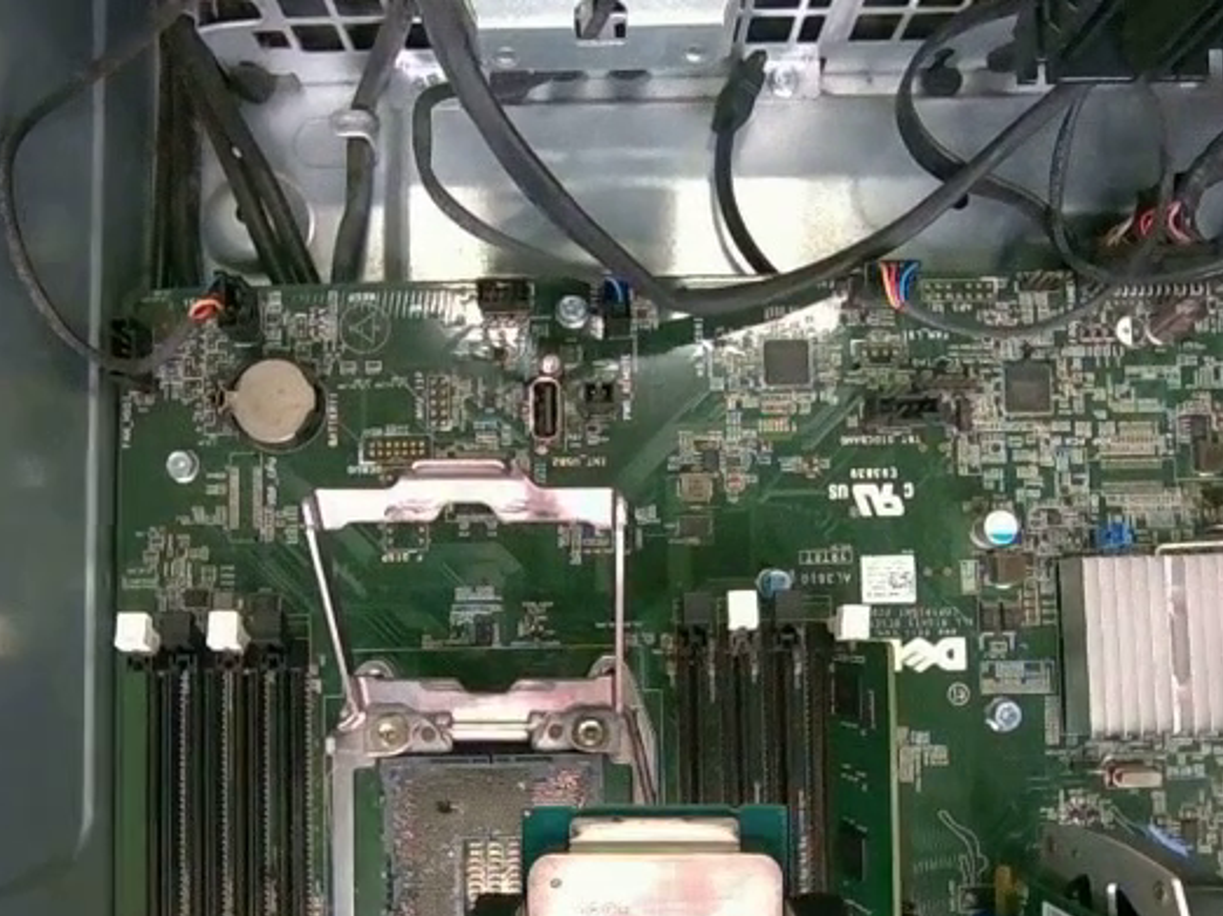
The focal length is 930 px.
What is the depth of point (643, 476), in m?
0.22
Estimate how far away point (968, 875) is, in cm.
21.6
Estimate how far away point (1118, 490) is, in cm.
22.1
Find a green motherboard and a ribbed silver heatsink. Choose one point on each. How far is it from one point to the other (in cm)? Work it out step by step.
Green motherboard: at (821, 458), depth ~ 22.2 cm
Ribbed silver heatsink: at (1167, 633), depth ~ 20.8 cm
Difference across the image ~ 8.6 cm
Depth difference = 22.2 - 20.8 = 1.4 cm
Straight-line distance = sqrt(difference across the image**2 + depth difference**2) = sqrt(8.6**2 + 1.4**2) = 8.7 cm
